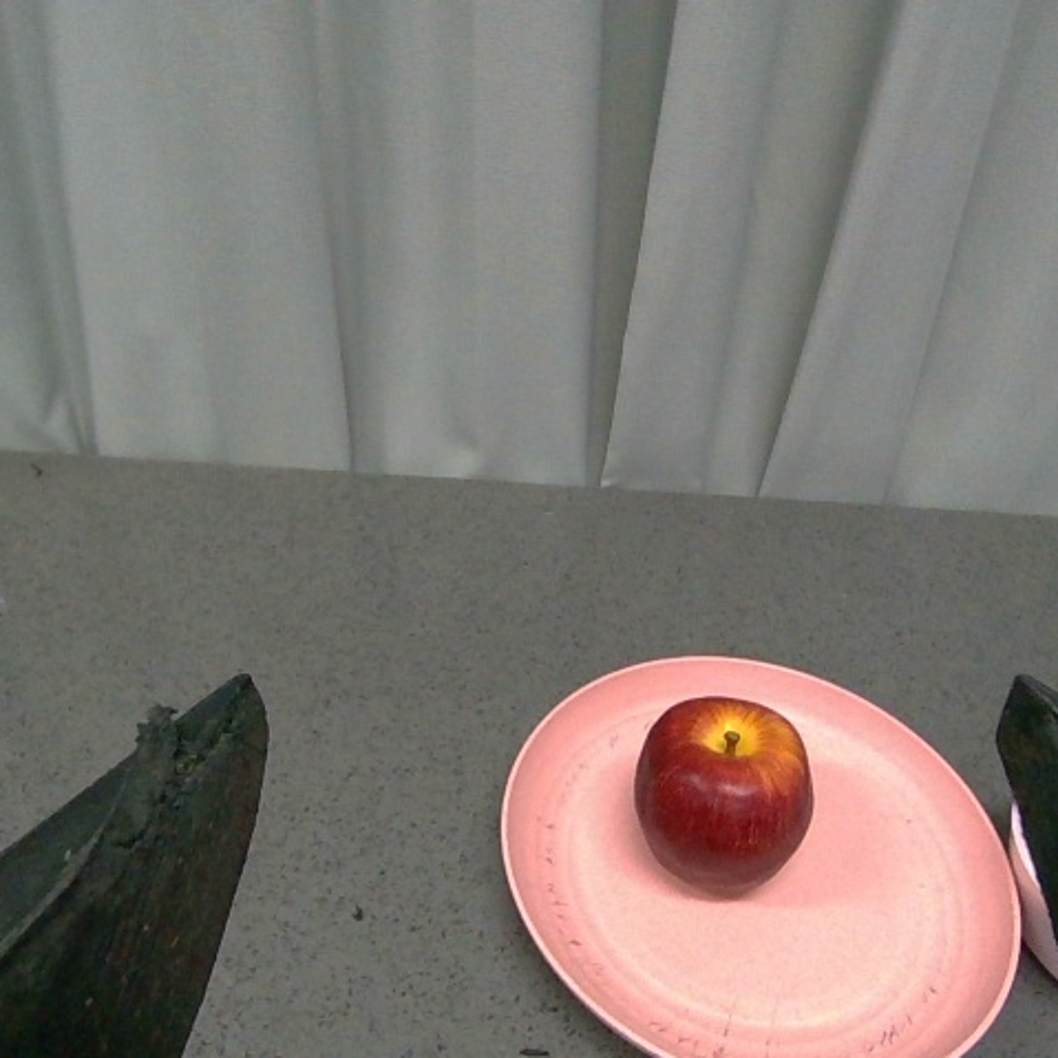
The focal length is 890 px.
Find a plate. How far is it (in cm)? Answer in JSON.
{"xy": [880, 944], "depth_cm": 37.9}
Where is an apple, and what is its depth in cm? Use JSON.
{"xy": [723, 794], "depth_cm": 35.7}
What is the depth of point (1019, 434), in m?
0.673
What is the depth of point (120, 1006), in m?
0.072
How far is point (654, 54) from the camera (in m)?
0.550
